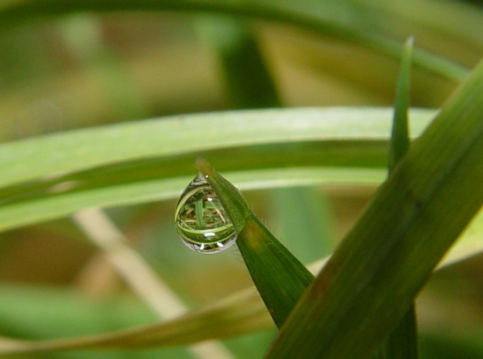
Say the depth of the small water bead. I need it in centimetres.
Answer:
About 3.7cm.
distance camera the curved grass blade at column 261, row 251
I need it in centimetres.
Answer:
I'd say 3.3cm.
